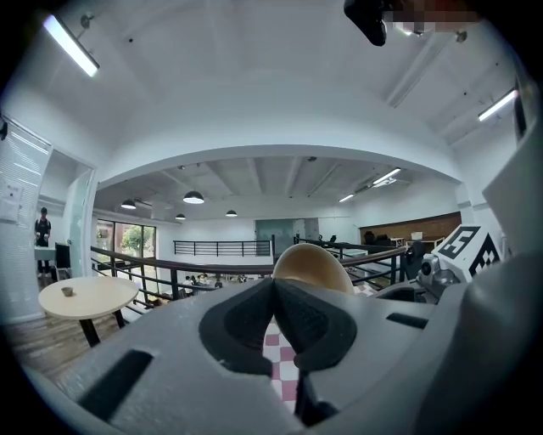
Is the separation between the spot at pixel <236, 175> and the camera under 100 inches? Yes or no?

no

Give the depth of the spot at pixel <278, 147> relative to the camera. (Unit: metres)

1.267 metres

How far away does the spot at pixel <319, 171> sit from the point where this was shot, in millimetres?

4628 millimetres

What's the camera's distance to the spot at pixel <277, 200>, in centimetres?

670.9 centimetres

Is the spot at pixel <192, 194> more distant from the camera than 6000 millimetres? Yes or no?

no

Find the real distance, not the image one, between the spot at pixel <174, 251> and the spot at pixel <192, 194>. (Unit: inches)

229.2 inches

